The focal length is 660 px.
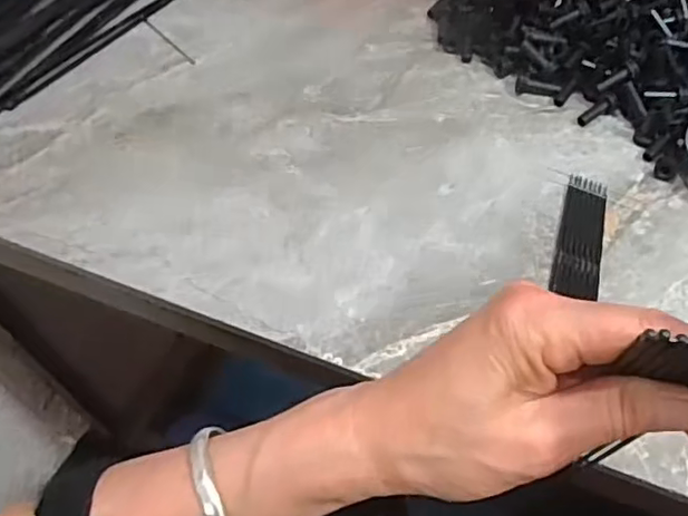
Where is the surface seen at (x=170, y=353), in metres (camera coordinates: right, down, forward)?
(-0.262, 0.150, 1.072)

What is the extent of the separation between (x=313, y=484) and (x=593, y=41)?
47.6 centimetres

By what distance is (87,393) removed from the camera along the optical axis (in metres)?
0.95

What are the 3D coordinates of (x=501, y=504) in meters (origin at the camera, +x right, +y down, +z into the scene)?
(0.251, 0.388, 1.002)

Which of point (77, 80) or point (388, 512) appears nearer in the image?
point (77, 80)

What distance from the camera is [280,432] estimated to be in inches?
9.65

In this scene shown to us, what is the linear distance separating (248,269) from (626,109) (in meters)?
0.34

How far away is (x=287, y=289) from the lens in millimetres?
458

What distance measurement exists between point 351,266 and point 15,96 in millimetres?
321

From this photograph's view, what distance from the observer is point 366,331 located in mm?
435

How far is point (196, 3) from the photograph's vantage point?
2.101 ft

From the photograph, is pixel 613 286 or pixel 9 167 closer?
pixel 613 286

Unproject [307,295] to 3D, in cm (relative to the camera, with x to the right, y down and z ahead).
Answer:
(-2.2, 2.6, 45.4)

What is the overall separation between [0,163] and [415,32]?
0.36 m

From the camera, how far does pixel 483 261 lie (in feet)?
1.51

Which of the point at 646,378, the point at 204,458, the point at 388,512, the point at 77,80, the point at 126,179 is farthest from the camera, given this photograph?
the point at 388,512

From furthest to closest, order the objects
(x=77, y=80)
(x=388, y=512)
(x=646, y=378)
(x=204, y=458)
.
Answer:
(x=388, y=512)
(x=77, y=80)
(x=204, y=458)
(x=646, y=378)

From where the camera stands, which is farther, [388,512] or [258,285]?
[388,512]

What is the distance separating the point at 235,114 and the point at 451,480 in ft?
1.33

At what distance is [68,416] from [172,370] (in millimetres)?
179

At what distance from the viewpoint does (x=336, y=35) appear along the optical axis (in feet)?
2.00

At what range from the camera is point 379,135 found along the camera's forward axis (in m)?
0.54

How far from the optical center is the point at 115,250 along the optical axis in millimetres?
483
